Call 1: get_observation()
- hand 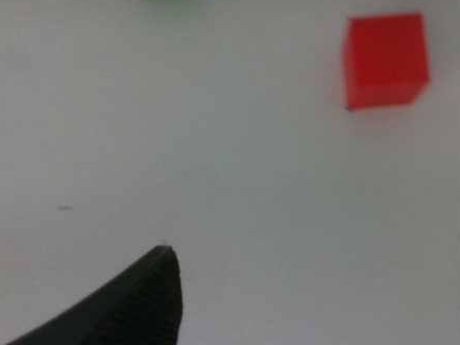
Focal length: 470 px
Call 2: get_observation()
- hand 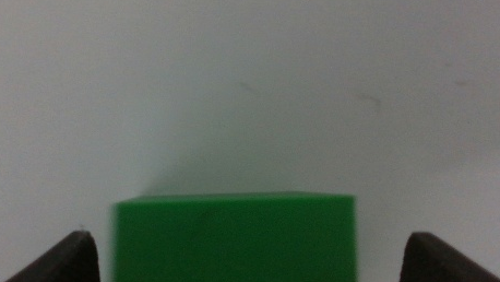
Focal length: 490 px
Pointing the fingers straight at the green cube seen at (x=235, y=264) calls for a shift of 0.4 centimetres to the left and 0.9 centimetres up.
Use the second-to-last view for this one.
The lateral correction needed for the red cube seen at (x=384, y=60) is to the right.
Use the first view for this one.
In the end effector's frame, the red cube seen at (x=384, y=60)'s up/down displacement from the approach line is 2.3 centimetres up.
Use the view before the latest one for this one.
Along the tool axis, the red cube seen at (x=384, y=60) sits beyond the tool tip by 20.9 centimetres.
